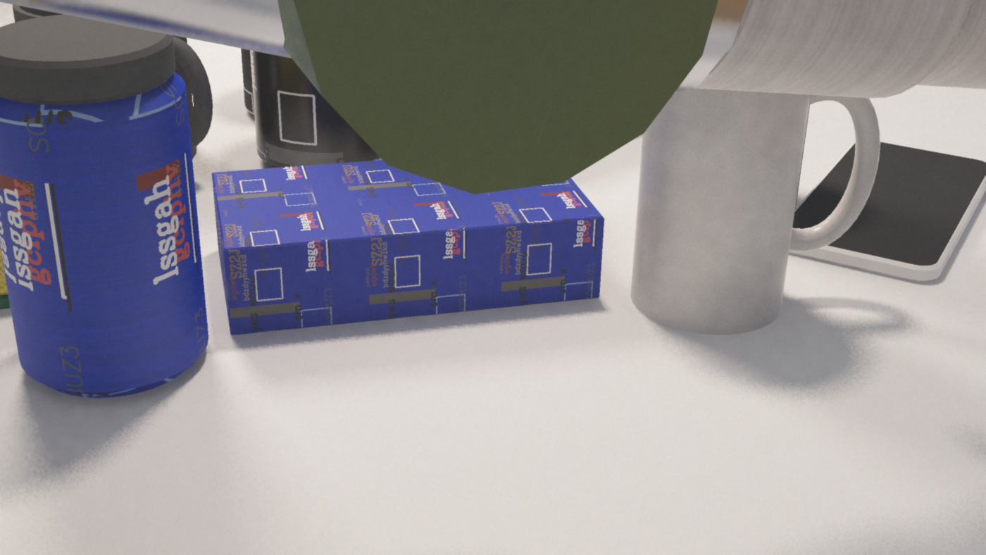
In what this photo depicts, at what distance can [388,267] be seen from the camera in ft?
1.708

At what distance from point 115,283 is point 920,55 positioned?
0.278 meters

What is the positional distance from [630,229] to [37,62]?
0.304m

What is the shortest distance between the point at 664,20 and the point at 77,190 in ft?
0.751

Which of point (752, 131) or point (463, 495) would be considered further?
point (752, 131)

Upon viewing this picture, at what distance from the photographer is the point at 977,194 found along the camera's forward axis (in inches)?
25.60

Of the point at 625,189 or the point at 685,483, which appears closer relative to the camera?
the point at 685,483

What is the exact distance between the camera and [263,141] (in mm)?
671

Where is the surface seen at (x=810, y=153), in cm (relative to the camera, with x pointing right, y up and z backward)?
(18.2, 7.1, -72.2)

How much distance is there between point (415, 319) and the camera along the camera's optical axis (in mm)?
532

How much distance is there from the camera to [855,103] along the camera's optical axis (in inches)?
20.38

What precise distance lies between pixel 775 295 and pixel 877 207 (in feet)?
0.430

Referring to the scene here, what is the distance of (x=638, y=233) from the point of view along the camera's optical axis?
535 millimetres

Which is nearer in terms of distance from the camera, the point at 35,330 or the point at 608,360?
the point at 35,330

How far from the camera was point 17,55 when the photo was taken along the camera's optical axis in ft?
1.374

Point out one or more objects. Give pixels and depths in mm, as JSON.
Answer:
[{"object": "mug", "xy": [732, 205], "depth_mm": 499}, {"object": "jar", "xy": [98, 207], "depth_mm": 433}]

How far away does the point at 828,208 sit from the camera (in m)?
0.628

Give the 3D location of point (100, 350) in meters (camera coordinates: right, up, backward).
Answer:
(-0.142, -0.026, -0.457)
